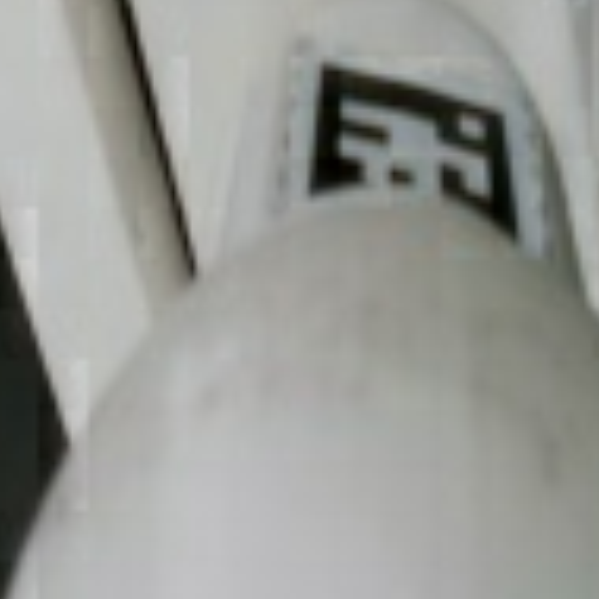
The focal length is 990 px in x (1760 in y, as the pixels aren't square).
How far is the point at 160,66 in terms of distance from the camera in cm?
13.0

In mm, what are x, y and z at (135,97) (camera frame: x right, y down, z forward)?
(-29, -20, 176)

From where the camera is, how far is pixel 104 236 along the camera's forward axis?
170 millimetres

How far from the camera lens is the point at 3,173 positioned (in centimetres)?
16.7

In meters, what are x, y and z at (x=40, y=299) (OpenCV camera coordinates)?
(-0.045, 0.000, 0.173)

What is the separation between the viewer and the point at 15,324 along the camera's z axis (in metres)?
0.210

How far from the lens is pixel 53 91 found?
16.3cm

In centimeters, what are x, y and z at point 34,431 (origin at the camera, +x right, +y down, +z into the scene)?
(-5.7, 1.6, 21.7)

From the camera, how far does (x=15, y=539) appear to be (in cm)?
22.4

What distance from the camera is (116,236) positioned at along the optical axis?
6.71 inches

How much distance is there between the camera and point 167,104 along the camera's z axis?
13.1 cm

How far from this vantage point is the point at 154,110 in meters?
0.181
